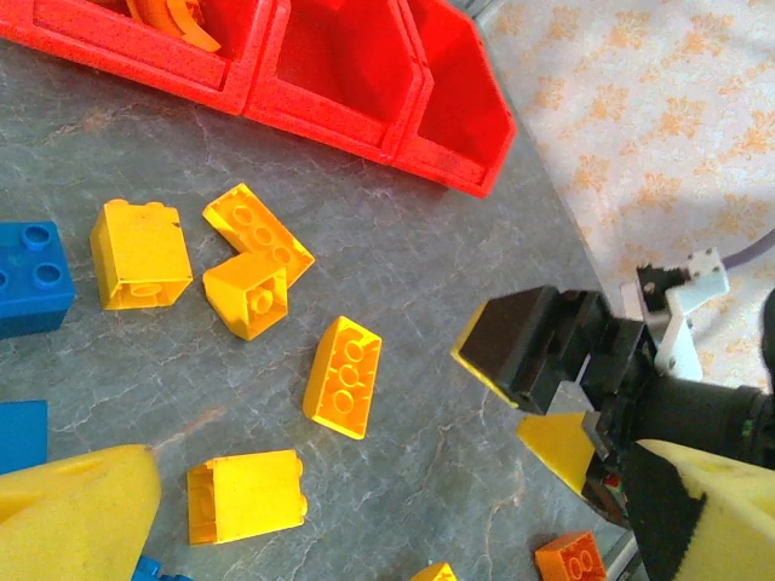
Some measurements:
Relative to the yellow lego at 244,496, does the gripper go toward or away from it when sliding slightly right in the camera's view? away from
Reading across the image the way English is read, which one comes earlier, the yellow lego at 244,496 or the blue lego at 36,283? the blue lego
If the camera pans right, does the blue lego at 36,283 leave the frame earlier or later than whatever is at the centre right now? earlier
